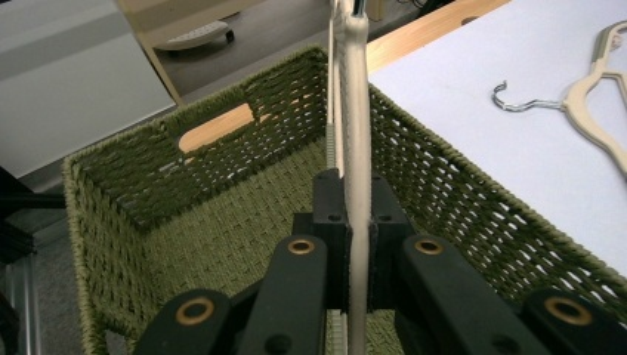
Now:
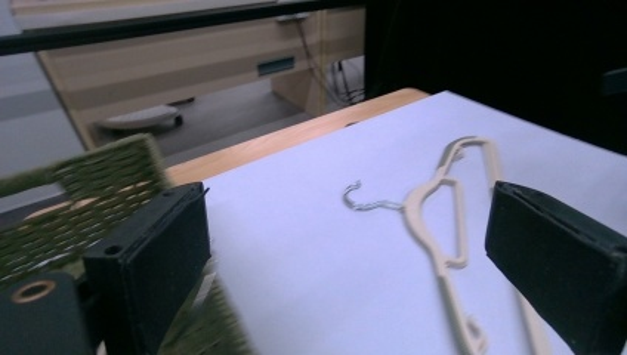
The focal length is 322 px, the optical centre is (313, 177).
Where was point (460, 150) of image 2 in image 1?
[617, 37]
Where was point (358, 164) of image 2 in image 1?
[496, 64]
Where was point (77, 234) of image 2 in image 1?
[255, 148]
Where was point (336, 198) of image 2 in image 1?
[483, 101]
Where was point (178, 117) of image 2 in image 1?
[228, 33]
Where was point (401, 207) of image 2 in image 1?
[561, 106]
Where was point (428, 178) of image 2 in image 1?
[583, 73]
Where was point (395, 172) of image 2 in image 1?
[542, 69]
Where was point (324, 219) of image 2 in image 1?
[478, 123]
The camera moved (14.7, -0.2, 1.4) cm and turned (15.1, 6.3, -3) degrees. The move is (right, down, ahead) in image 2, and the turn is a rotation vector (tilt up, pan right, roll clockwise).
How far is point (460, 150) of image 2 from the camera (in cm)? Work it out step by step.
In image 1: (617, 37)
Lens distortion: small
With the camera's turn undone = (617, 37) rotated by (-15.1, -6.3, 3) degrees = (544, 150)
Parallax in x = 544 - 460 = 84 px
Pixels from centre = 544 - 313 = 231 px
Depth = (focal length * move right - pixels from centre * move ahead) / parallax = (322 * 14.7 - 231 * 1.4) / 84 = (4733.4 - 323.4) / 84 = 4410 / 84 = 52.5 cm
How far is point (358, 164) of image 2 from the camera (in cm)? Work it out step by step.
In image 1: (496, 64)
Lens distortion: small
With the camera's turn undone = (496, 64) rotated by (-15.1, -6.3, 3) degrees = (447, 164)
Parallax in x = 447 - 358 = 89 px
Pixels from centre = 447 - 313 = 134 px
Depth = (focal length * move right - pixels from centre * move ahead) / parallax = (322 * 14.7 - 134 * 1.4) / 89 = (4733.4 - 187.6) / 89 = 4545.8 / 89 = 51.1 cm
